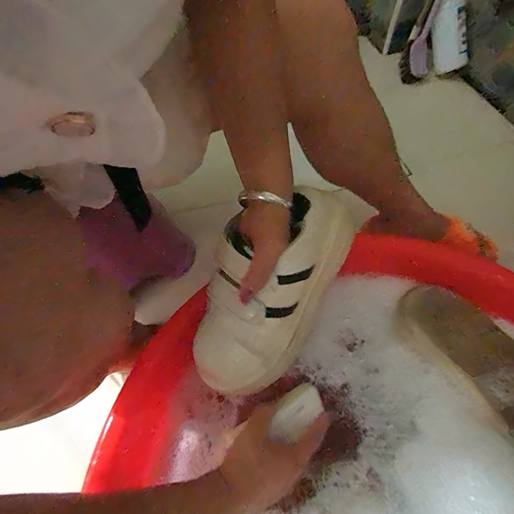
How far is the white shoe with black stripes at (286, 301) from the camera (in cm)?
30.5
